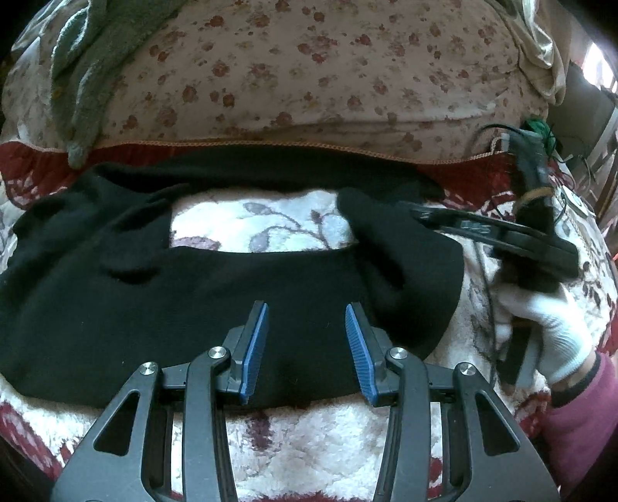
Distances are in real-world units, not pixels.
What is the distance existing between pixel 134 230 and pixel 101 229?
0.138 feet

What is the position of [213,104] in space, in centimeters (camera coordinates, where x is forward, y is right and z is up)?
(29.1, -14.0, 22.6)

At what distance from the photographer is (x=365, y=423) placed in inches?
5.02

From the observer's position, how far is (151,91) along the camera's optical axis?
255 millimetres

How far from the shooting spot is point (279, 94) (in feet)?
0.987

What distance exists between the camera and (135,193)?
205 millimetres

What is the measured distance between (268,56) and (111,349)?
1.348 ft

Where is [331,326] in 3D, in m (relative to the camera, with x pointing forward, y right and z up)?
(0.156, 0.018, -0.050)

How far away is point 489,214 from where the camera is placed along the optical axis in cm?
34.2

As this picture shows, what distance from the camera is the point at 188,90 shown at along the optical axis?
272 mm

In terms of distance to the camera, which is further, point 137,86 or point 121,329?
point 137,86

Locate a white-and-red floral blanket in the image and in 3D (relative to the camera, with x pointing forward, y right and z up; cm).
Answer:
[309,444], at (11.7, 0.3, -12.3)

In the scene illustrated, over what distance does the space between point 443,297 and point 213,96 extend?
38.4cm

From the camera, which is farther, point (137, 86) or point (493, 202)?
point (493, 202)

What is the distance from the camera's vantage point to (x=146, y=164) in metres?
0.280

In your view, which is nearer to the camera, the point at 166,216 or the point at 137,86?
the point at 166,216

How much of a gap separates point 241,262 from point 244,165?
0.131 metres

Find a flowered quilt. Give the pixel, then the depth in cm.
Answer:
(328, 77), 30.0 cm

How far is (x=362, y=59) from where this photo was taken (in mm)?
295
